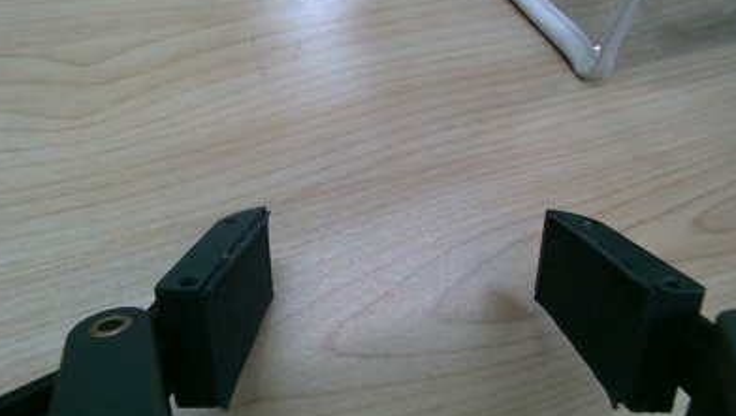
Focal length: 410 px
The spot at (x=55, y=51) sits 0.145 m from the camera.
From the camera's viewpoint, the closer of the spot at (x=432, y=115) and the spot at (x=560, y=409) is the spot at (x=560, y=409).
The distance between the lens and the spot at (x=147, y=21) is 0.157 m.
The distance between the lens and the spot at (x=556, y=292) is 0.085 m.
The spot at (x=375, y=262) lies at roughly 0.112 m from the camera.
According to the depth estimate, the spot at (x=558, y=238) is 0.084 m from the camera.
